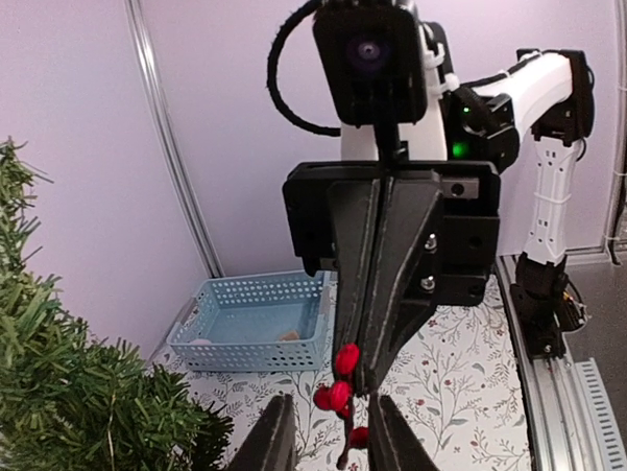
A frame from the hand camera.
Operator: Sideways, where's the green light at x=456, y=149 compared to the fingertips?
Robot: Right by 9.1 cm
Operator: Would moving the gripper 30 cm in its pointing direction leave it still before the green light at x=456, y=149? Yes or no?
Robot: No
